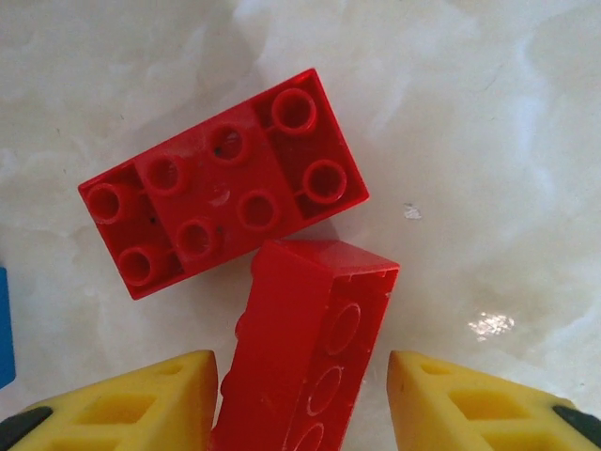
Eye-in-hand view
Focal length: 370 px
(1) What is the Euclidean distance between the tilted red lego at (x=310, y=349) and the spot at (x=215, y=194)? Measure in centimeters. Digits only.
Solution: 3.9
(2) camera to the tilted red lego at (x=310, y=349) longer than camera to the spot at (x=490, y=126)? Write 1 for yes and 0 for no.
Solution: 0
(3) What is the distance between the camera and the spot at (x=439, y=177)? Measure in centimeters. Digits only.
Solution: 9.9
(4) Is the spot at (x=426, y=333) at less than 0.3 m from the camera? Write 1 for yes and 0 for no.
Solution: 1
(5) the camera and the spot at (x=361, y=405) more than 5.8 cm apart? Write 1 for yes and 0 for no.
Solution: 1
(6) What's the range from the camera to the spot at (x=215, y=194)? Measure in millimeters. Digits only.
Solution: 83
